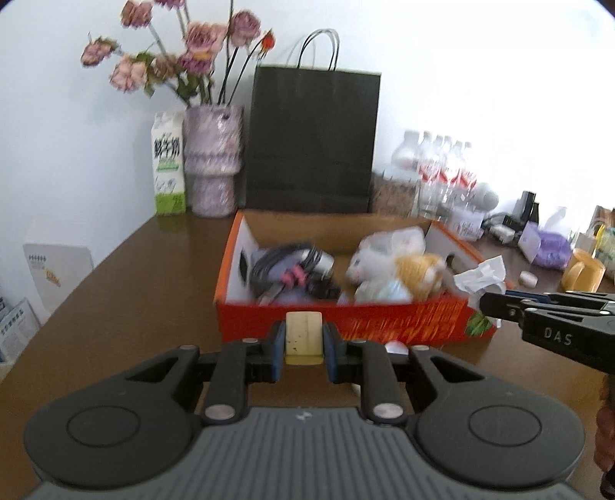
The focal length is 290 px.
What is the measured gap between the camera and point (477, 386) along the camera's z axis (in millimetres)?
60

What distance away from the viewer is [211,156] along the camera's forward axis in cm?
53.1

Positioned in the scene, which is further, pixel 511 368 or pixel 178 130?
pixel 178 130

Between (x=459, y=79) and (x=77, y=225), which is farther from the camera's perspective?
(x=77, y=225)

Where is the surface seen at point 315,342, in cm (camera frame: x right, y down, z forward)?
(0.5, 3.9, 12.6)

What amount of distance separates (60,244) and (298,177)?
874mm

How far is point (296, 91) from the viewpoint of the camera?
500 millimetres

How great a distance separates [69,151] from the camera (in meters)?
0.604

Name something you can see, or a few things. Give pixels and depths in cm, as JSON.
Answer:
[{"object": "counter", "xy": [127, 300], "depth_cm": 32.4}]

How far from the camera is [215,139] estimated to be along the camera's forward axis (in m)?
0.518

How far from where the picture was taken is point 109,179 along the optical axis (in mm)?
657

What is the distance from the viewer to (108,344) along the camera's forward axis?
0.831ft

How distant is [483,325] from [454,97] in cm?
59.3

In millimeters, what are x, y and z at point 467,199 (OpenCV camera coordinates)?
(425, -152, 651)

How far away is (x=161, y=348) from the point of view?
0.861 ft

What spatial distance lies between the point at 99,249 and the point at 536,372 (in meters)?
1.084

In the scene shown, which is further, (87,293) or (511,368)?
(87,293)

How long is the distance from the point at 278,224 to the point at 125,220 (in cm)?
55.7
